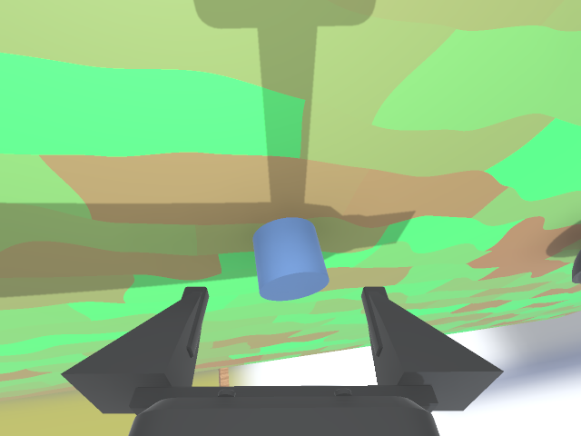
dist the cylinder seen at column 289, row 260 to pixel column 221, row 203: 0.038 meters
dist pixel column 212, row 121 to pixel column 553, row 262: 0.357 meters
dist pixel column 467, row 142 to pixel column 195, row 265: 0.144 meters
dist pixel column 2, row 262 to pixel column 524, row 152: 0.236 meters
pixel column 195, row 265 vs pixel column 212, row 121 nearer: pixel column 212, row 121
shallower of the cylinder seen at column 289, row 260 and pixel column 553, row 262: the cylinder seen at column 289, row 260
